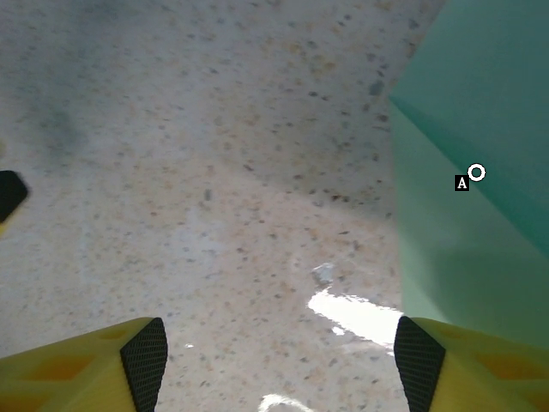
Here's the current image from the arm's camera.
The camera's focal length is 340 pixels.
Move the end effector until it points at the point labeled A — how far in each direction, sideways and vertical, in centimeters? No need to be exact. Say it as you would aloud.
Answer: right six centimetres and up four centimetres
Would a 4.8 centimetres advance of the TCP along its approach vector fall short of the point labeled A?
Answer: no
